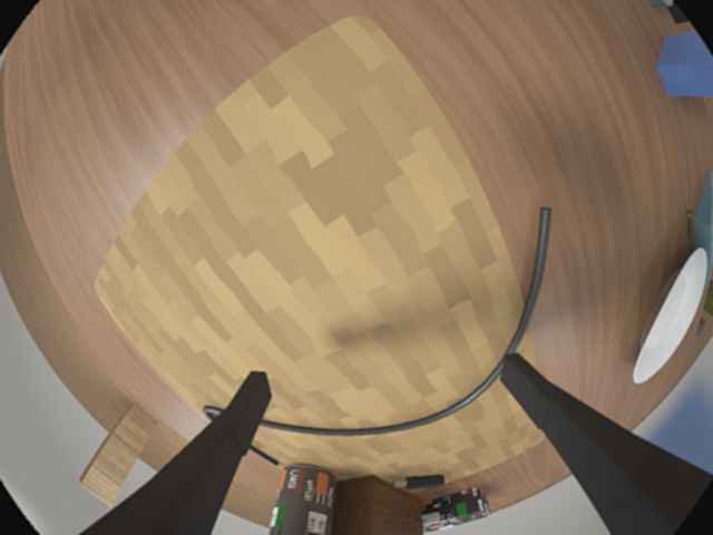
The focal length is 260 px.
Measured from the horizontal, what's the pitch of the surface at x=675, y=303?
1°.
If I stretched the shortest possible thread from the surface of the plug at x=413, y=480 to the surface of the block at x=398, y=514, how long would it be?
0.3 inches.
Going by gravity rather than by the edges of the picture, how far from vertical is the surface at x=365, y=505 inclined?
0°.
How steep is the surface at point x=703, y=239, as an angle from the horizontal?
90°.
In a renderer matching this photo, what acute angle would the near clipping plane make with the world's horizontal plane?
22°.
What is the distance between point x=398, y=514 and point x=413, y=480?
1.8 inches.
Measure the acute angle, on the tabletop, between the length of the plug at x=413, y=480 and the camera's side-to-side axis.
3°.
